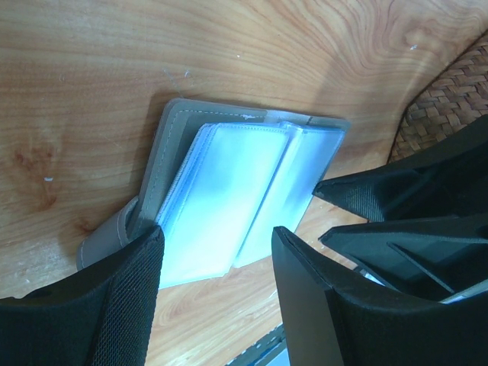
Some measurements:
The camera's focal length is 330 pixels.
The gap from the gripper tips to the woven basket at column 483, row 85 is around 301 millimetres.
